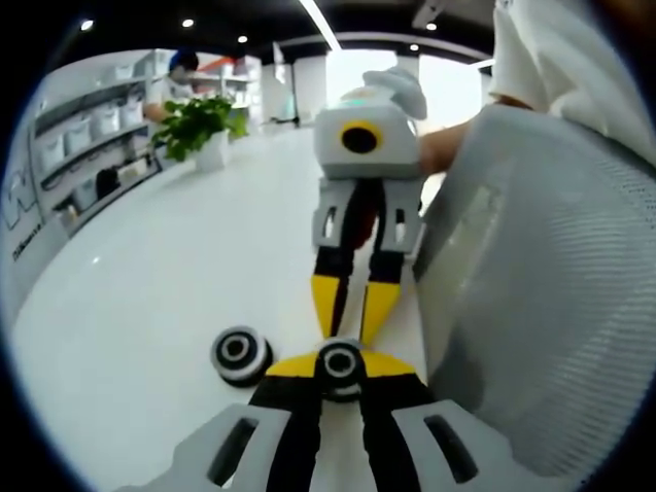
### From the camera's point of view, is pixel (328, 93) or pixel (280, 337) farther away?
pixel (328, 93)

### how far away is pixel (161, 292) from the camera in this shot
[inches]
7.6 inches

### What's the depth of pixel (296, 202) in this frame in inches?
14.0 inches

### From where this photo was taken, how far away is pixel (300, 335) in inches?
6.1 inches

### Compute the depth of pixel (470, 284) in camera coordinates. [inches]
5.9 inches

### is pixel (203, 408) further away than 1.6 inches from cam
yes

